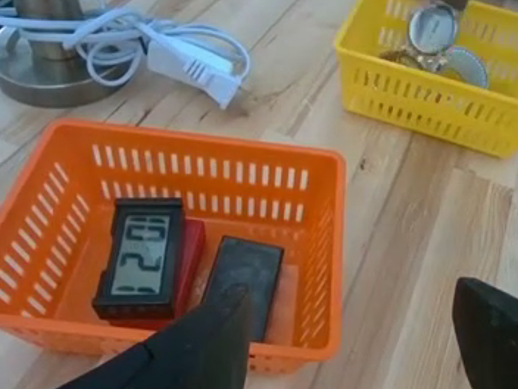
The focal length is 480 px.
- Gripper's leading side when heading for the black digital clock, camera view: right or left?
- left
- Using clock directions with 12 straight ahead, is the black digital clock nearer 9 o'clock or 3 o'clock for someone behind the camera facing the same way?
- 9 o'clock
